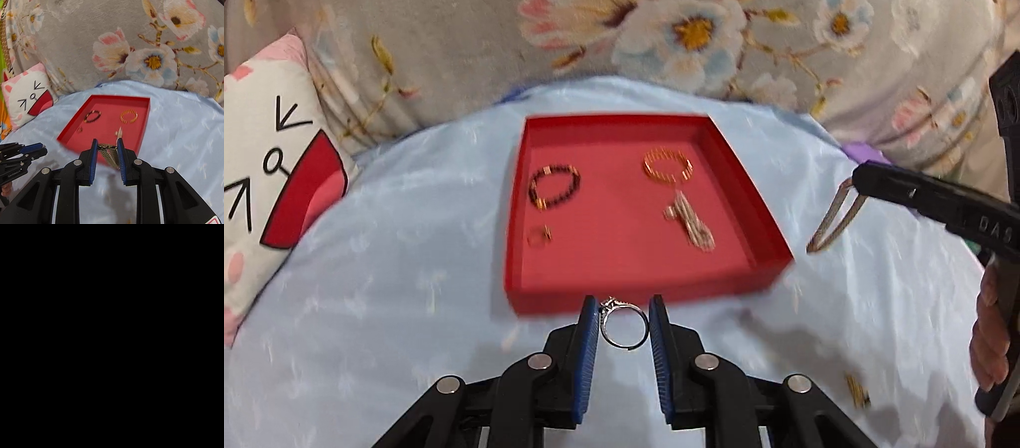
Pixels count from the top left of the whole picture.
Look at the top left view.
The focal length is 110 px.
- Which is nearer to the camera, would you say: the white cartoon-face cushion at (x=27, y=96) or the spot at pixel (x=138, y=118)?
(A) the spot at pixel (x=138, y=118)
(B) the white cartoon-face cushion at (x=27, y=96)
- A
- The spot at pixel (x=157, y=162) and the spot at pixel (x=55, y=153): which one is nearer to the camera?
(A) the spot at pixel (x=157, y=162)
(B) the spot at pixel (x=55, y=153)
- A
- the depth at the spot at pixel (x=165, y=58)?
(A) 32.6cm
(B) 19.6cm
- A
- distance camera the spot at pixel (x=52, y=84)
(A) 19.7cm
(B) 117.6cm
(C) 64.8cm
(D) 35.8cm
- C
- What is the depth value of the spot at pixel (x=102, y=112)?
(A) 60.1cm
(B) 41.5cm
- B
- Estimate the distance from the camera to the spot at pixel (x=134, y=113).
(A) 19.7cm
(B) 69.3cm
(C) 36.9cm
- C
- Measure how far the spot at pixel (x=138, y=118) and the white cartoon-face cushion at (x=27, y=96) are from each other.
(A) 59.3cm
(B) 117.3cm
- A
